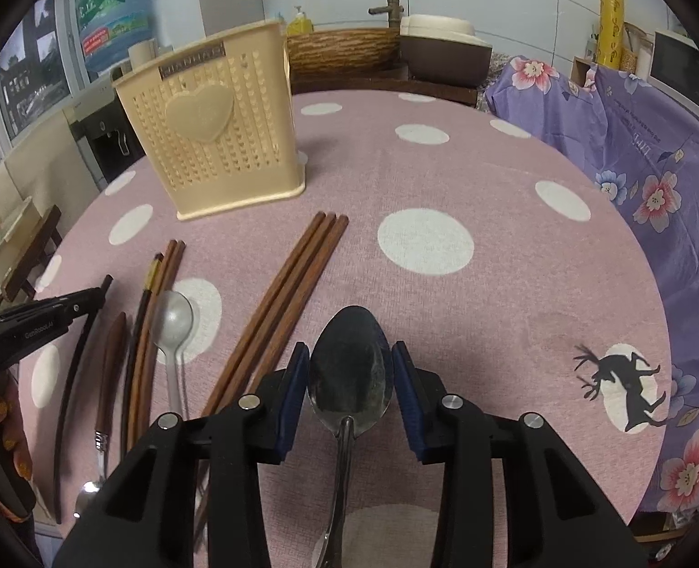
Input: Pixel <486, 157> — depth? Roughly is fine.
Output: about 0.27 meters
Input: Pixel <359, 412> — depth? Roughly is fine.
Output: about 0.10 meters
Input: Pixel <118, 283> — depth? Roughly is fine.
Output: about 0.19 meters
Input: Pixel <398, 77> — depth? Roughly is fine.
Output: about 0.57 meters
